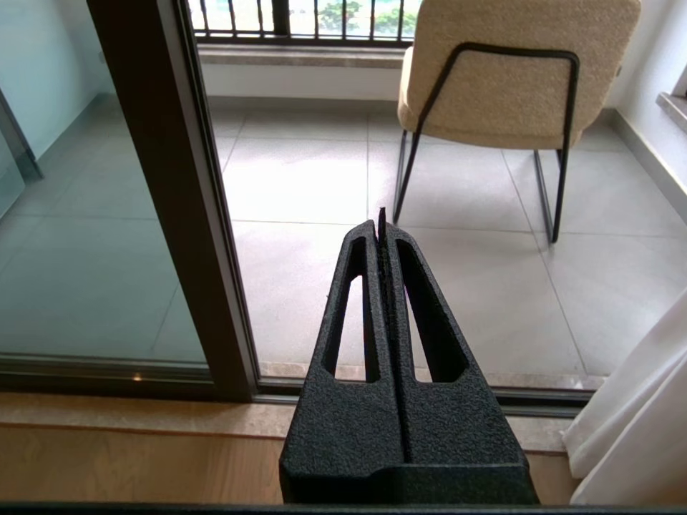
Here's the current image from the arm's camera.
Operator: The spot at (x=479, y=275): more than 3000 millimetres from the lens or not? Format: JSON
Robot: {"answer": false}
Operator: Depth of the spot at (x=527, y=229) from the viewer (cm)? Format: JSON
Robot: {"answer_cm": 170.8}
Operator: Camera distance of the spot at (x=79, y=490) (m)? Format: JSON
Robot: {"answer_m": 1.038}
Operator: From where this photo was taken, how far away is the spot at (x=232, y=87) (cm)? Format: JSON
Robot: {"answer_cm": 237.3}
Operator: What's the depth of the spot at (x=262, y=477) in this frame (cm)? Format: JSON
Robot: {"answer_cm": 106.8}
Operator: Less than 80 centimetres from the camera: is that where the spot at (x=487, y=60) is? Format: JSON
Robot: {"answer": false}
